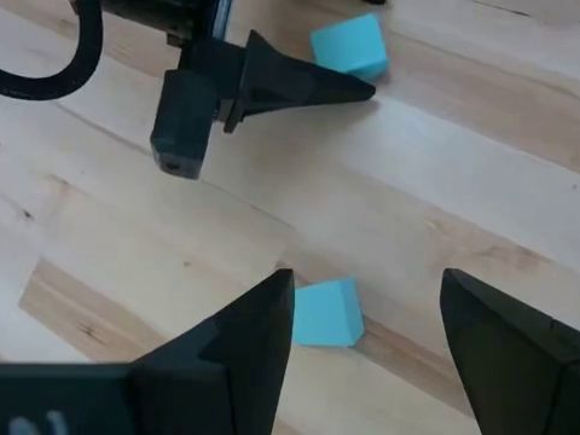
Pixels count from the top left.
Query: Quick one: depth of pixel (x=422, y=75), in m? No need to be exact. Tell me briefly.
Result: Measured from the camera, pixel (x=422, y=75) is 0.21 metres away.
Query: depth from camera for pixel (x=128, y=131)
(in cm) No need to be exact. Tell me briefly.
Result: Pixel (x=128, y=131) lies at roughly 27 centimetres from the camera.
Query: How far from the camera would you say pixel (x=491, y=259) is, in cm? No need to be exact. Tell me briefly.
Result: In this image, the depth of pixel (x=491, y=259) is roughly 19 centimetres.
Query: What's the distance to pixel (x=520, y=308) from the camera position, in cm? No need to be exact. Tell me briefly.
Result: Relative to the camera, pixel (x=520, y=308) sits at a depth of 7 centimetres.
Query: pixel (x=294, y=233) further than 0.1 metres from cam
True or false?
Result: true
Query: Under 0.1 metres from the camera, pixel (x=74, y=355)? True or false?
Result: false
